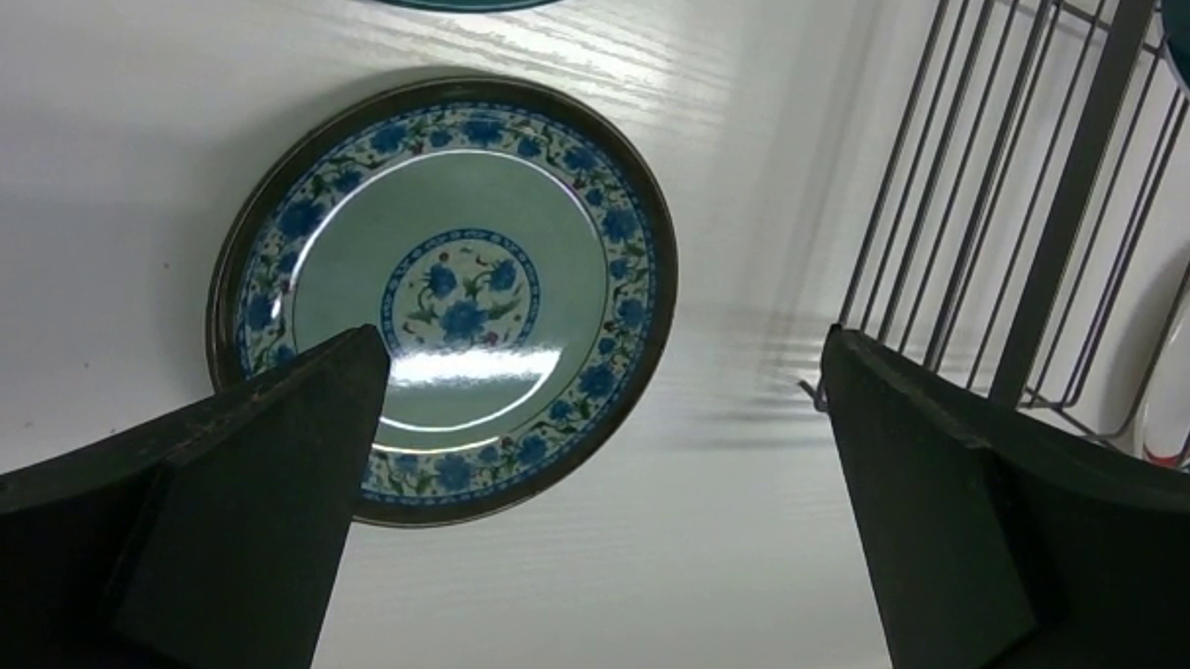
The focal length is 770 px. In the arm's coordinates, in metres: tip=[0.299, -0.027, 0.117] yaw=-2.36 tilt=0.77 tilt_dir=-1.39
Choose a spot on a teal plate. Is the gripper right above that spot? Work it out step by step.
Teal plate: pixel (481, 218)
Going straight down, the gripper lands at: (443, 228)
Error right in the image ≈ 0.013 m
Error up in the image ≈ 0.001 m
Image right, in the arm's axes = (cos(yaw), sin(yaw)) = (cos(-2.36), sin(-2.36)) = (-0.710, -0.704)
Image up, in the arm's axes = (-sin(yaw), cos(yaw)) = (0.704, -0.710)
Move = error right × image right + error up × image up = 0.013 × (-0.710, -0.704) + 0.001 × (0.704, -0.710) = (-0.009, -0.010) m
Goal = tip + move = (0.299, -0.027) + (-0.009, -0.010) = (0.290, -0.037) m
Distance to move = √((-0.009)² + (-0.010)²) = 0.013 m
Lined up (within 0.02 m)? 0.013 < 0.02, so yes
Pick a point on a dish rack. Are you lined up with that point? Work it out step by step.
Dish rack: pixel (1051, 271)
Going straight down, the gripper lands at: (443, 228)
Error right in the image ≈ 0.153 m
Error up in the image ≈ -0.010 m
Image right, in the arm's axes = (cos(yaw), sin(yaw)) = (cos(-2.36), sin(-2.36)) = (-0.710, -0.704)
Image up, in the arm's axes = (-sin(yaw), cos(yaw)) = (0.704, -0.710)
Move = error right × image right + error up × image up = 0.153 × (-0.710, -0.704) + (-0.010) × (0.704, -0.710) = (-0.116, -0.101) m
Goal = tip + move = (0.299, -0.027) + (-0.116, -0.101) = (0.183, -0.128) m
Distance to move = √((-0.116)² + (-0.101)²) = 0.154 m
Lined up (within 0.02 m)? 0.154 ≥ 0.02, so no
